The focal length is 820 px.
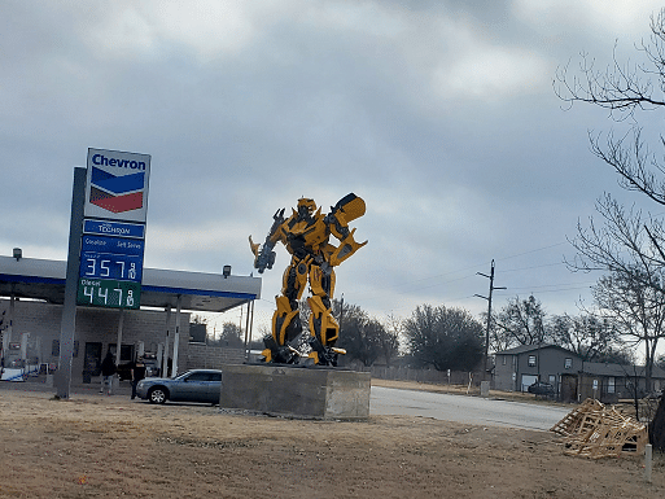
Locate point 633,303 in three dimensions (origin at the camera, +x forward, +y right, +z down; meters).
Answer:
(21.55, 8.09, 1.46)

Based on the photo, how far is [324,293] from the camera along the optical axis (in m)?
21.5

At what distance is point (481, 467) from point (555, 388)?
4783 cm

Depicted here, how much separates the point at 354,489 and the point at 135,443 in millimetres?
3966

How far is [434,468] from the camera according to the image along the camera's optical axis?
40.6 ft

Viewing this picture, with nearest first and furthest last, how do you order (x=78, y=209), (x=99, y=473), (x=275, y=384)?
(x=99, y=473)
(x=275, y=384)
(x=78, y=209)

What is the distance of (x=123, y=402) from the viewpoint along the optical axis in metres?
23.4

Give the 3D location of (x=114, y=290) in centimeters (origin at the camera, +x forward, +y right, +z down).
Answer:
(2486, -654, 125)

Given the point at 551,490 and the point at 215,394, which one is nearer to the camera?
the point at 551,490

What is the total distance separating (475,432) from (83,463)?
10.4 m

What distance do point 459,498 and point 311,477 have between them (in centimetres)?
203

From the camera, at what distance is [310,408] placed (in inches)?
782

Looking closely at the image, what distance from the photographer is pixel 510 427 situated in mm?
23028

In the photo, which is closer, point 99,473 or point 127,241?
point 99,473

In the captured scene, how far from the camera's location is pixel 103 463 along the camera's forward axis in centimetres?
1088

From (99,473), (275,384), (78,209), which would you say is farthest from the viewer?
(78,209)

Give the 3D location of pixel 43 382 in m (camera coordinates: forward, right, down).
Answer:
(35.28, -12.29, 5.69)

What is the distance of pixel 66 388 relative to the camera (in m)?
22.7

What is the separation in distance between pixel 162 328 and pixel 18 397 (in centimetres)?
1731

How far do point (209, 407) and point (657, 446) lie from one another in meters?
12.7

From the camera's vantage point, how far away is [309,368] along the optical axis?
2035cm

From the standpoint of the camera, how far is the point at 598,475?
1307 centimetres

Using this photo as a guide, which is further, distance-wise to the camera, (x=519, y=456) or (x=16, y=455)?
(x=519, y=456)
